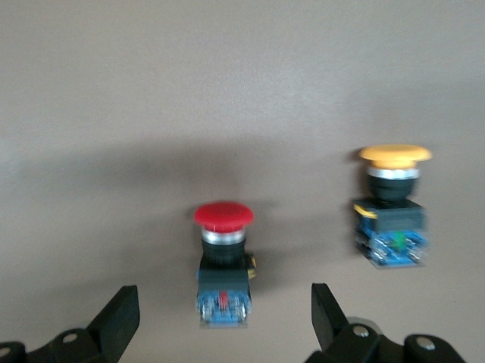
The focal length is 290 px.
What's the grasp width for the red button located at (221,217) (mm)? Tell me briefly.
=> Close to 37 mm.
Work out how far the yellow-capped pushbutton located at (391,156) is from the camera's viewpoint. Give it in mm. Tell me briefly.
=> 177 mm.
